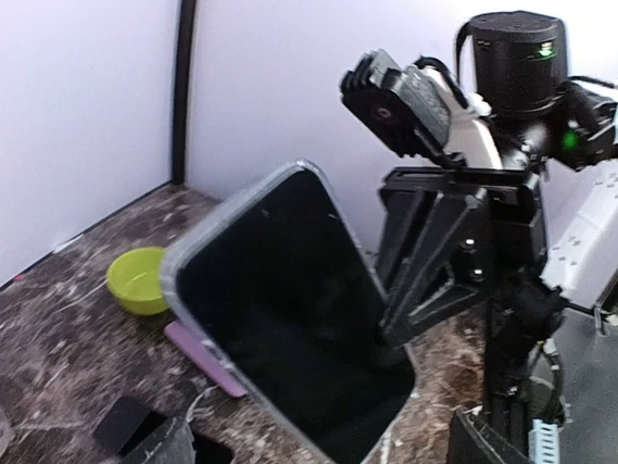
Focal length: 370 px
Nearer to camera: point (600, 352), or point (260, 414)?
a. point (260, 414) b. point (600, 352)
a. point (260, 414)
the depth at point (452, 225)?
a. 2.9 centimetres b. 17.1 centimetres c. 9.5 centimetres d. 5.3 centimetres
b. 17.1 centimetres
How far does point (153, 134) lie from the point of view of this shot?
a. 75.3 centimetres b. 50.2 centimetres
a. 75.3 centimetres
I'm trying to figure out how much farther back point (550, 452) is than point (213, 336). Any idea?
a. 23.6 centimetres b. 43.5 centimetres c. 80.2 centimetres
a. 23.6 centimetres
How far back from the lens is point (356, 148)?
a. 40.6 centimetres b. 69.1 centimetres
b. 69.1 centimetres
